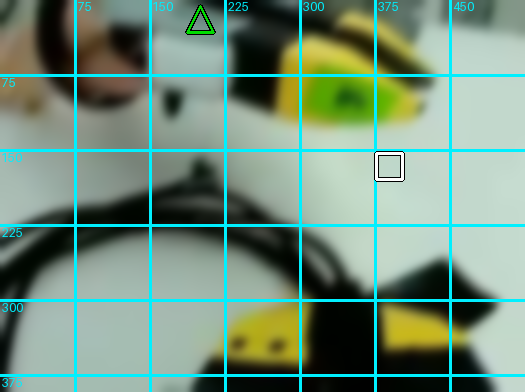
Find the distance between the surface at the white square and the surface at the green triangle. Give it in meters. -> 0.132m
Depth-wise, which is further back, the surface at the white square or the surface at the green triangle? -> The surface at the white square
